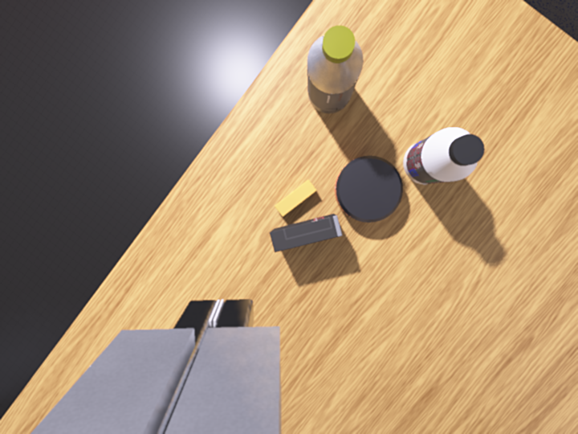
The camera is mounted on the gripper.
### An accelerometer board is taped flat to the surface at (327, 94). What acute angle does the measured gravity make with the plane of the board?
0°

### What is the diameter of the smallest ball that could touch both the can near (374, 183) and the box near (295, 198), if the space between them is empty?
0.024 m

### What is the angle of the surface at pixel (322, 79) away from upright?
26°

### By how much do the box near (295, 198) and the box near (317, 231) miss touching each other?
0.013 m

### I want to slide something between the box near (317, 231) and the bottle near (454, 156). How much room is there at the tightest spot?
0.110 m

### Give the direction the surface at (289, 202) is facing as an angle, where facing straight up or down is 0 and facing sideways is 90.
0°

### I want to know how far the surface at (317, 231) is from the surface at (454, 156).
0.172 m

